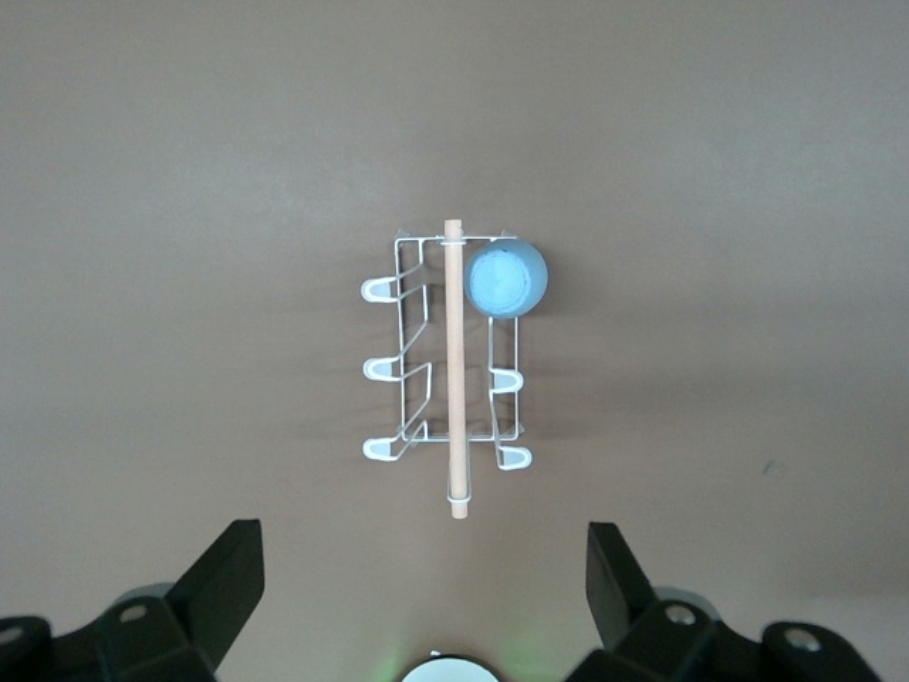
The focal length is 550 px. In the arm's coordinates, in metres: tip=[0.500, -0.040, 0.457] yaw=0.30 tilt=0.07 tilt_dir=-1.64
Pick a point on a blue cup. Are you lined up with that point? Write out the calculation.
Blue cup: at (506, 276)
Going straight down, the gripper lands at: (455, 370)
Gap right in the image ≈ 0.043 m
Gap up in the image ≈ 0.075 m
Image right, in the arm's axes = (cos(yaw), sin(yaw)) = (cos(0.30), sin(0.30)) = (0.955, 0.296)
Image up, in the arm's axes = (-sin(yaw), cos(yaw)) = (-0.296, 0.955)
Move = gap right * image right + gap up * image up = 0.043 * (0.955, 0.296) + 0.075 * (-0.296, 0.955) = (0.019, 0.084) m
Goal = tip + move = (0.500, -0.040) + (0.019, 0.084) = (0.519, 0.044) m
Length of the move = sqrt(0.019^2 + 0.084^2) = 0.086 m
Lined up (within 0.02 m)? 0.086 >= 0.02, so no
